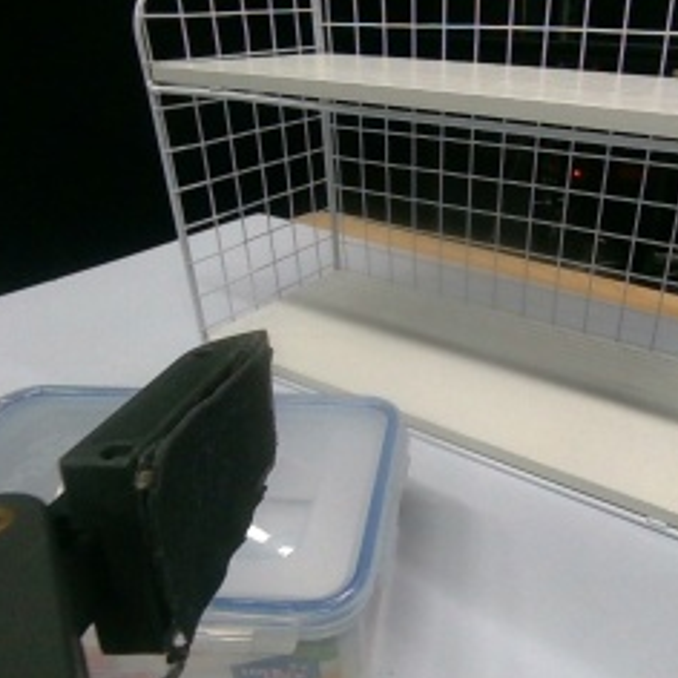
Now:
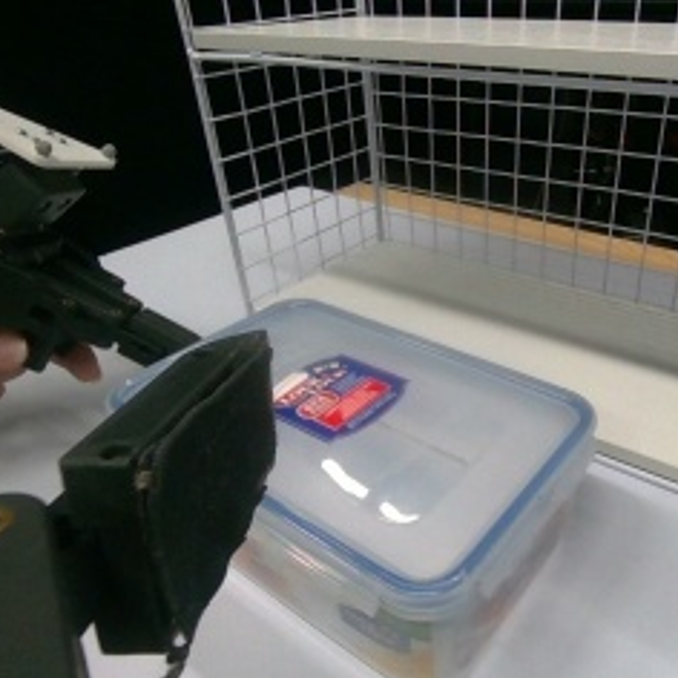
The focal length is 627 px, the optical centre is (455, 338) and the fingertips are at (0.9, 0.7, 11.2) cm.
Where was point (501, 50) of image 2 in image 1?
[453, 96]
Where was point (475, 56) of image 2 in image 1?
[429, 101]
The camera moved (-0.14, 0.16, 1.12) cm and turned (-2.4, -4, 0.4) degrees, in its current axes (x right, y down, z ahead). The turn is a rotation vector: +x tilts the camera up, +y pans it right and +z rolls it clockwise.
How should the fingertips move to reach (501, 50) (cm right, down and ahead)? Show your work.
In image 1: (453, 96)
Lens distortion: small
Corrected for the turn = (453, 96) rotated by (2.4, 4, -0.4) degrees = (495, 65)
Shift in y = 65 - 50 = 15 px
Pixels from centre = 65 - 338 = -273 px
Depth = (focal length * move down - pixels from centre * move ahead) / shift = (627 * 0.16 - (-273) * 1.12) / 15 = (100.32 - (-305.76)) / 15 = 406.08 / 15 = 27.1 cm
Right of the camera = (x - centre x) * depth / focal length = (501 - 455) * 27.1 / 627 = 2.0 cm
Down from the camera = (y - centre y) * depth / focal length = (50 - 338) * 27.1 / 627 = -12.4 cm
Offset = (right, down, depth) - fingertips = (2.0, -12.4, 27.1) - (0.9, 0.7, 11.2) = (1.1, -13.1, 15.9) cm
Would closing now pinch that exact spot? no
